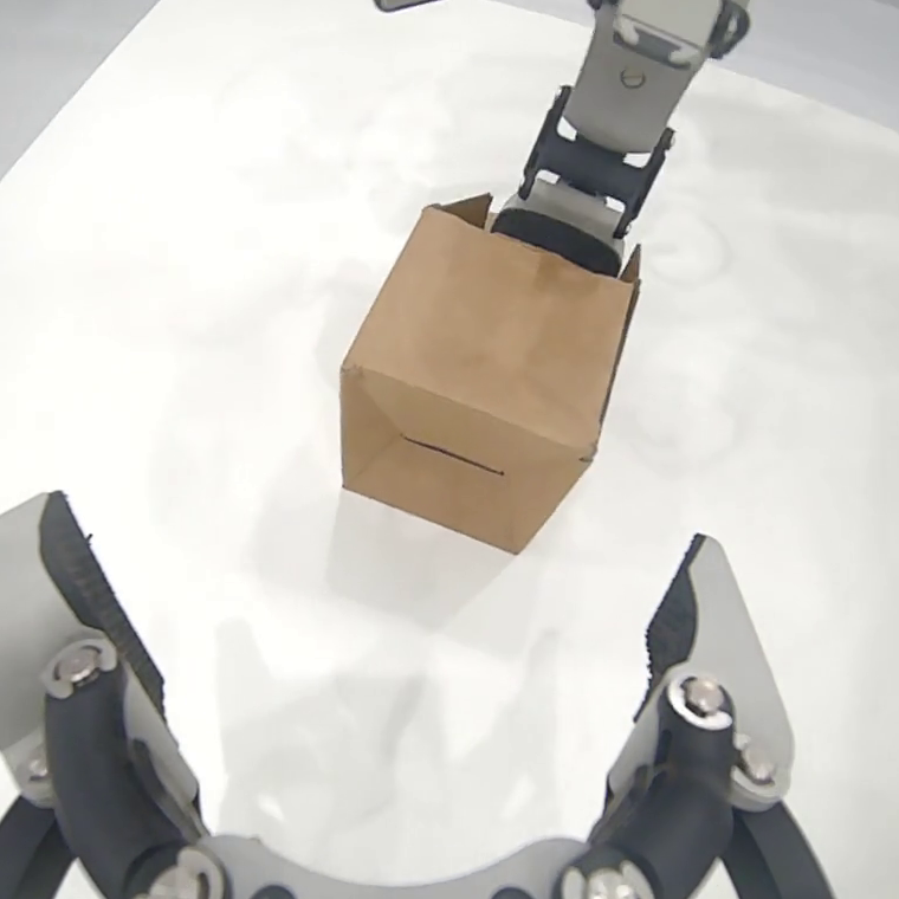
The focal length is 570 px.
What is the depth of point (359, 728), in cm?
20.2
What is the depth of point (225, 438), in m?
0.247
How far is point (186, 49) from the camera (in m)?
0.362
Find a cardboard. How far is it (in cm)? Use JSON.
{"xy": [477, 374], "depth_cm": 17.8}
